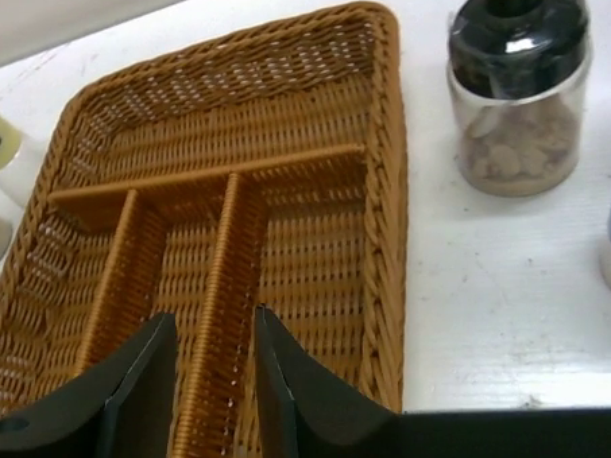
What's the approach-axis offset to the wicker tray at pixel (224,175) from the fingertips?
0.183 m
